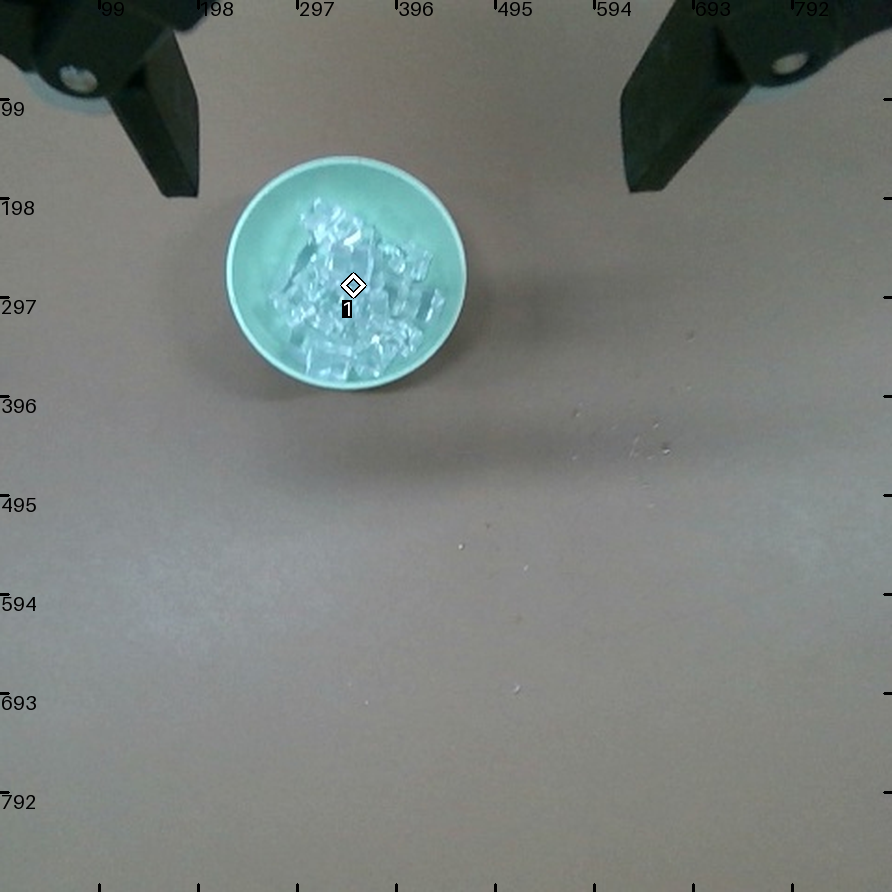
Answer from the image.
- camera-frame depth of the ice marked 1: 16.9 in
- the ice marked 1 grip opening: 3.6 in
